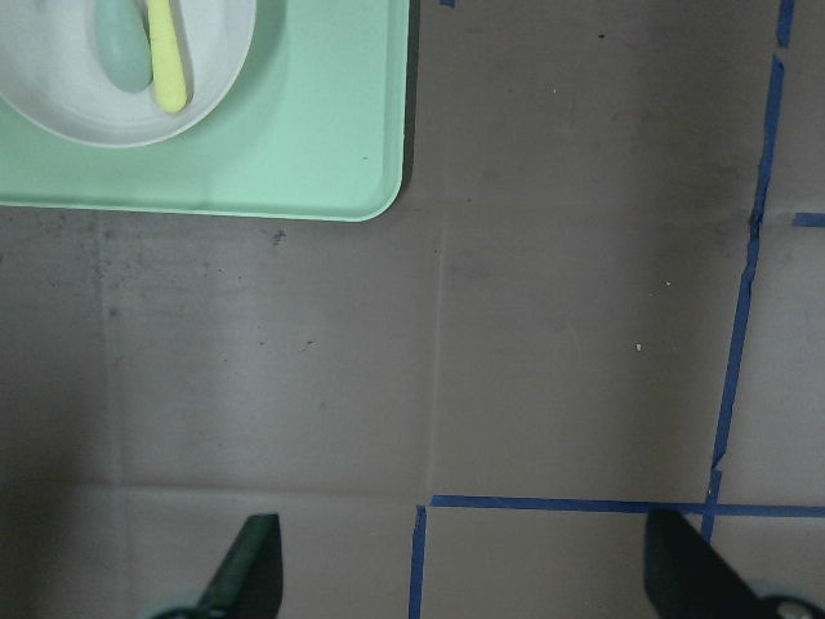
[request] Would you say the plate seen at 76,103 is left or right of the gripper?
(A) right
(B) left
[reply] (B) left
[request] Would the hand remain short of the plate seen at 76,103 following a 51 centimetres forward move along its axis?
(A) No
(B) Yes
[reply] (A) No
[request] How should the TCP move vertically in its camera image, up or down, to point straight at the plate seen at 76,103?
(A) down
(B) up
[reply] (B) up
